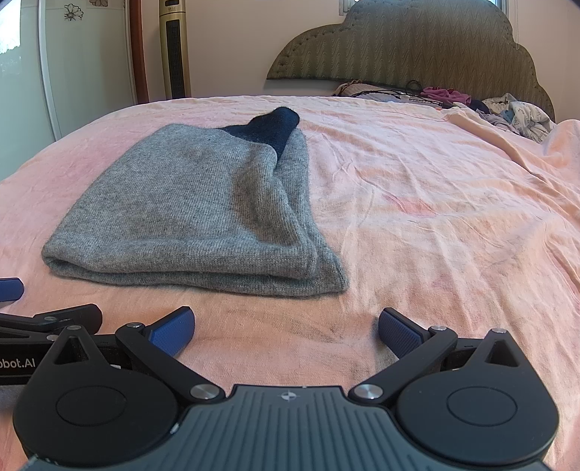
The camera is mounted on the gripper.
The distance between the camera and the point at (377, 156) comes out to 0.327 m.
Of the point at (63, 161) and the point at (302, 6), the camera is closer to the point at (63, 161).
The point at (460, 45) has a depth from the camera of 1.108 m.
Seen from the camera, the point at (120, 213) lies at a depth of 0.209 m.
